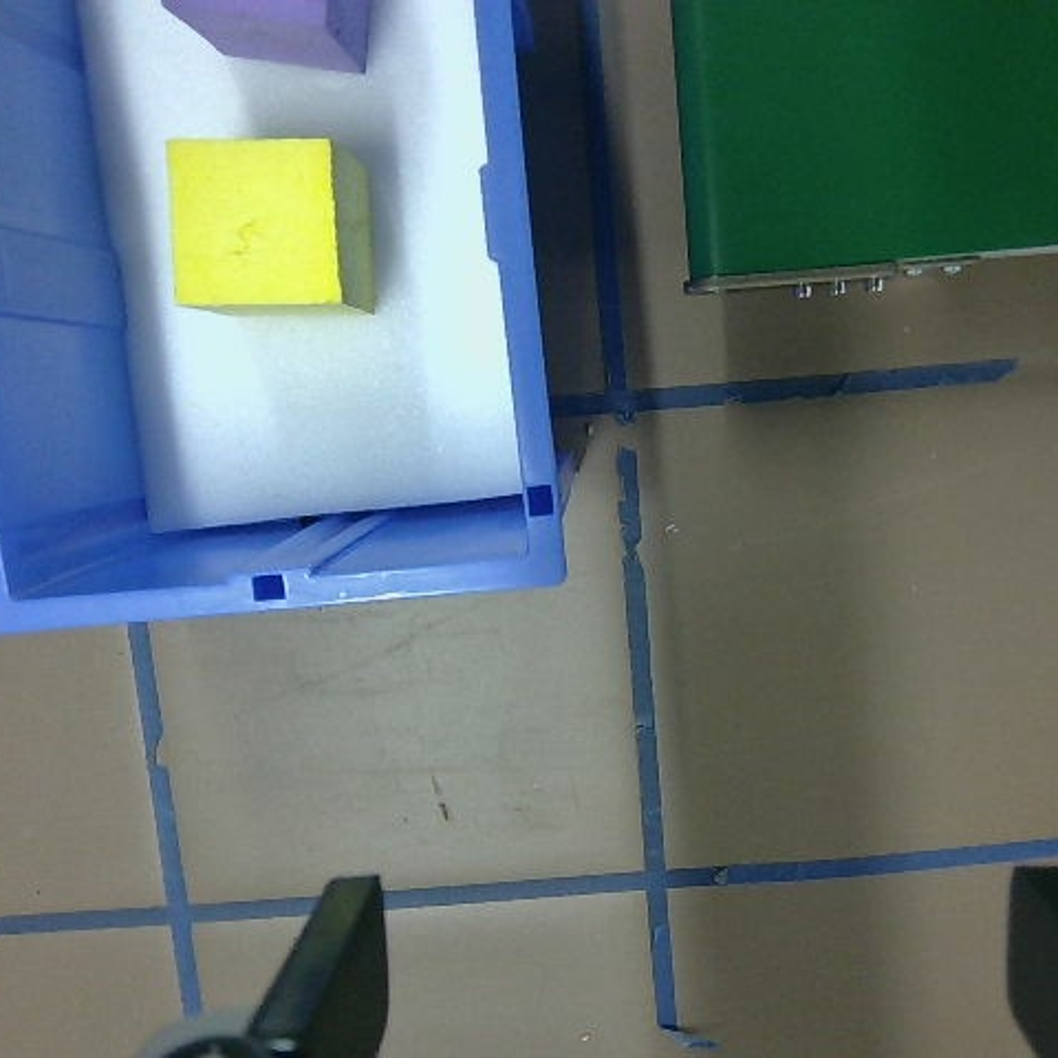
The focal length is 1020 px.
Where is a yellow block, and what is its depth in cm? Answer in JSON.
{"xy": [263, 223], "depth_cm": 37.5}
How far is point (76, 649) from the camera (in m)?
0.494
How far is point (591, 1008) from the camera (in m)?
0.520
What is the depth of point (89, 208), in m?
0.417
